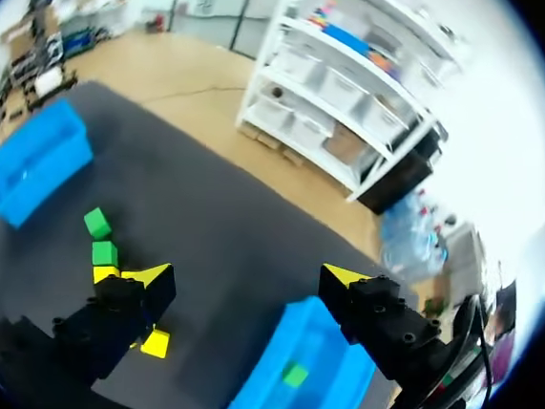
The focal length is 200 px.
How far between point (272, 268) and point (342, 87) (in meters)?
1.167

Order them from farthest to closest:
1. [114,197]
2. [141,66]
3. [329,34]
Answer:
1. [141,66]
2. [329,34]
3. [114,197]

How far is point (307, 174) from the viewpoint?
1534 millimetres

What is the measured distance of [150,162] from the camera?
301mm

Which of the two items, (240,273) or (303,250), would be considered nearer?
(240,273)

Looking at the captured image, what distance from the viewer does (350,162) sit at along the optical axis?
1.502 m

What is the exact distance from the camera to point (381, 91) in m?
1.247

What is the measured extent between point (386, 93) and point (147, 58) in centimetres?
266.5

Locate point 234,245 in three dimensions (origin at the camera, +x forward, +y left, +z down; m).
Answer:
(0.294, 0.056, 0.061)

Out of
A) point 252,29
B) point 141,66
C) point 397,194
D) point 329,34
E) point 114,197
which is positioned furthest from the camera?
point 252,29

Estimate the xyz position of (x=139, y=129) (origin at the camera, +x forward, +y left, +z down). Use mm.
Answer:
(324, 266, -152)

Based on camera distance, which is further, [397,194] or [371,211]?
[371,211]

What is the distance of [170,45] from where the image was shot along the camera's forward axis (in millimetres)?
2010

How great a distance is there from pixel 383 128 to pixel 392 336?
1.353 meters

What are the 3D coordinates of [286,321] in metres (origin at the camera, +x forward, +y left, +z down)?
(0.242, -0.022, 0.159)

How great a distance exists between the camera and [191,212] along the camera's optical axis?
291 millimetres

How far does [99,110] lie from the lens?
0.303 meters

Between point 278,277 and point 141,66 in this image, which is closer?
point 278,277

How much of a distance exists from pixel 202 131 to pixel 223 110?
0.353 m

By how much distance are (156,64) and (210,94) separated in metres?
0.975

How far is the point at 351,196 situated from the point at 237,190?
4.491 ft

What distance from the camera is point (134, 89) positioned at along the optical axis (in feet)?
4.365

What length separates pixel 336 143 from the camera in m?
1.437
